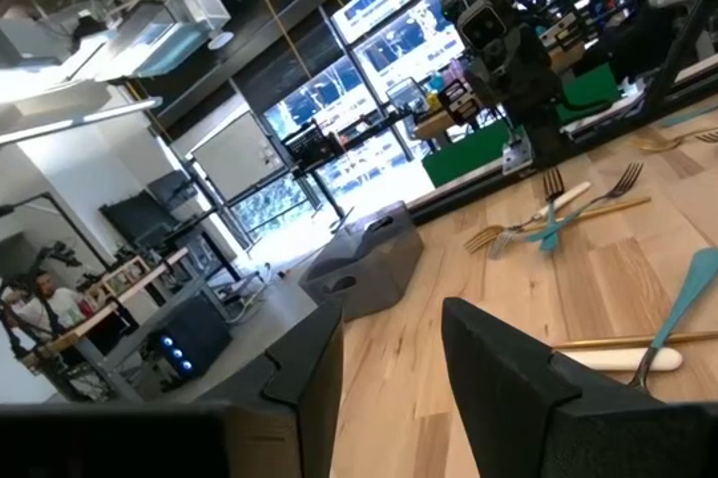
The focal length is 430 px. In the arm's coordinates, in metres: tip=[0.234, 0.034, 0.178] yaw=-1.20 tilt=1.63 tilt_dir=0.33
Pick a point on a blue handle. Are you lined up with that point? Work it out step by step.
Blue handle: pixel (708, 260)
Spot straight below the gripper: below the image
Gap right in the image ≈ 0.199 m
Gap up in the image ≈ 0.213 m
Image right, in the arm's axes = (cos(yaw), sin(yaw)) = (cos(-1.20), sin(-1.20)) = (0.362, -0.932)
Image up, in the arm's axes = (-sin(yaw), cos(yaw)) = (0.932, 0.362)
Move = gap right × image right + gap up × image up = 0.199 × (0.362, -0.932) + 0.213 × (0.932, 0.362) = (0.271, -0.108) m
New position = tip + move = (0.234, 0.034) + (0.271, -0.108) = (0.505, -0.074) m
Length of the move = √(0.271² + (-0.108)²) = 0.292 m
Lined up (within 0.02 m)? 0.292 ≥ 0.02, so no
